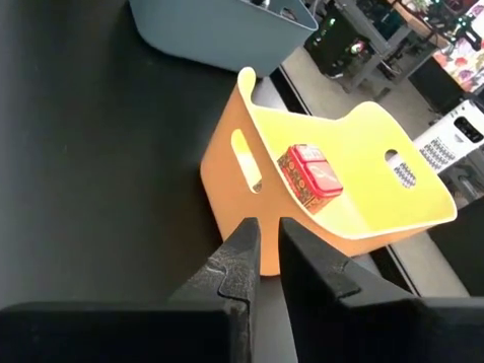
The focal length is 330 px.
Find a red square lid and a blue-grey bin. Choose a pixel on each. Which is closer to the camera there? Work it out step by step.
Red square lid: pixel (323, 179), depth ≈ 33.0 cm
Blue-grey bin: pixel (228, 33), depth ≈ 45.2 cm
Depths: 33.0 < 45.2
Closer: red square lid
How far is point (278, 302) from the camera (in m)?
0.313
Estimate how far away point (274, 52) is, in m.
0.514
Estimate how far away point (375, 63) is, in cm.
283.4
